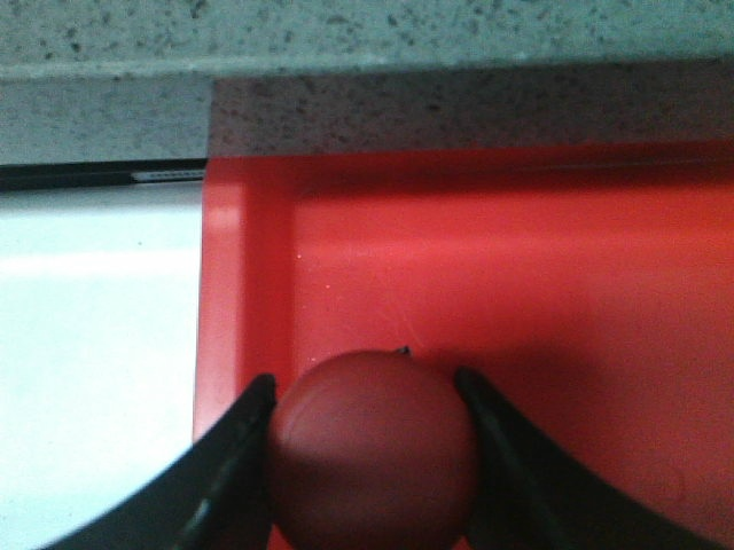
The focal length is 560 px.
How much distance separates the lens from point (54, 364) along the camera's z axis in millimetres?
196

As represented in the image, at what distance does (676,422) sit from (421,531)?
0.135 meters

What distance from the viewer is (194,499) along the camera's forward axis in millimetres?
71

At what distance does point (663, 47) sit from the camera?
112 millimetres

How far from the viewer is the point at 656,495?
17.9 centimetres

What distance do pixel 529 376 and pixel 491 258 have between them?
42 millimetres

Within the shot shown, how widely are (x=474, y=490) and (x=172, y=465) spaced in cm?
4.6

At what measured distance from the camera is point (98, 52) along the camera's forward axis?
0.384ft

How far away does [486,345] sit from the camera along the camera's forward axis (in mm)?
192

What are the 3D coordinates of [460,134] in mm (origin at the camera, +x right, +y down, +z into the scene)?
(24, -32, 140)

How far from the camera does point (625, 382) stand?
18.8 cm

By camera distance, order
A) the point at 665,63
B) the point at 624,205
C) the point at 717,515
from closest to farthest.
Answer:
1. the point at 665,63
2. the point at 717,515
3. the point at 624,205

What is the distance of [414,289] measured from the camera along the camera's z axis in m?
0.198

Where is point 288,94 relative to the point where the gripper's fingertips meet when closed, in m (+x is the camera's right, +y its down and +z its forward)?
(-0.019, -0.068, 0.006)

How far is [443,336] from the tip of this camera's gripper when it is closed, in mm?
81

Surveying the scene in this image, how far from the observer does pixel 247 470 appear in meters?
0.082

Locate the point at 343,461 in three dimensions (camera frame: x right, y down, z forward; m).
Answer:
(-0.003, 0.031, 0.088)

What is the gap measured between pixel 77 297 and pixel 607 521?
190 mm

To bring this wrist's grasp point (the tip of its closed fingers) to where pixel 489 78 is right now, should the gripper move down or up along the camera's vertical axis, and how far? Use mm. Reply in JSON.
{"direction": "up", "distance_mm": 70}

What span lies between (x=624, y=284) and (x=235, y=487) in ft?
0.531

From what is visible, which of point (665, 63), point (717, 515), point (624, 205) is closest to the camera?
point (665, 63)

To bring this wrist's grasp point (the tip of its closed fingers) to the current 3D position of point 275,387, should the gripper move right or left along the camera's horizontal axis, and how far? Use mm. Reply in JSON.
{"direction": "left", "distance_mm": 19}

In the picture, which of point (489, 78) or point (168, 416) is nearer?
point (489, 78)

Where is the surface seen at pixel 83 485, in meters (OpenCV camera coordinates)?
(-0.091, 0.072, 0.184)

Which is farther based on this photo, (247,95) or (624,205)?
(624,205)

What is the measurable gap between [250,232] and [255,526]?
106 millimetres

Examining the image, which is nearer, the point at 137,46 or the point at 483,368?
the point at 137,46
